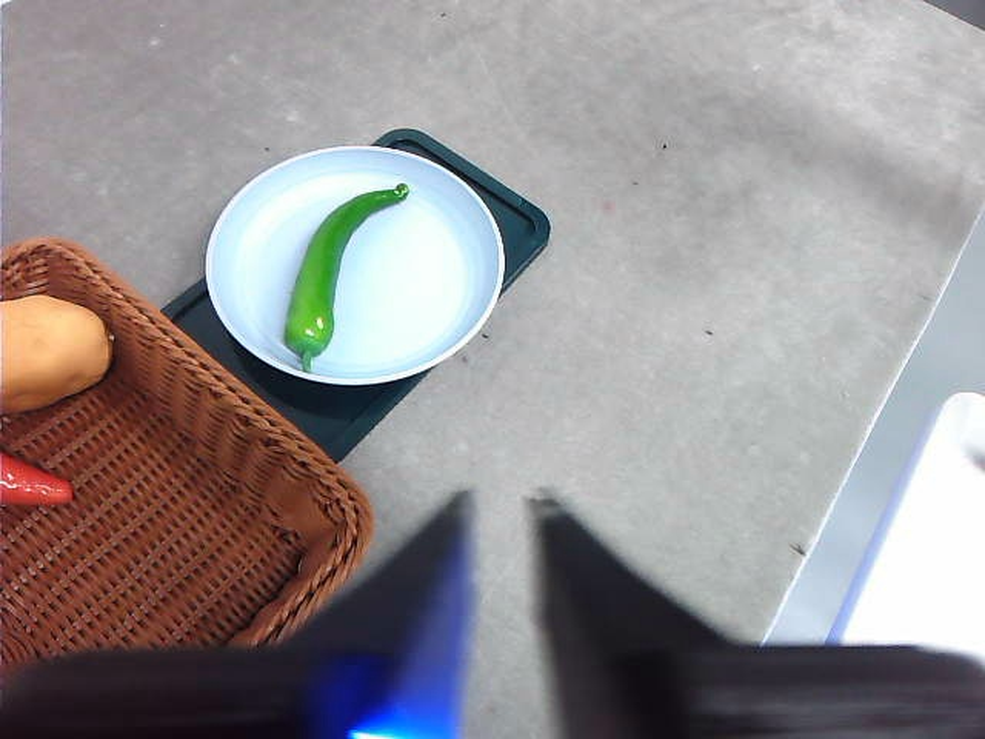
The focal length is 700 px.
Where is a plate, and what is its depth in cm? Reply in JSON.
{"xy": [422, 265], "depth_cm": 51.9}
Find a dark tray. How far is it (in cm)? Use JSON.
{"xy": [336, 414], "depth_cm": 45.6}
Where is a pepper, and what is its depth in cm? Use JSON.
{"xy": [310, 330], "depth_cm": 45.4}
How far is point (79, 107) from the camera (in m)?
0.568
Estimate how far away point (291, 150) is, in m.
0.569
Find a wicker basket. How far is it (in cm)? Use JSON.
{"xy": [210, 527], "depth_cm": 40.4}
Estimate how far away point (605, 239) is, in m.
0.554
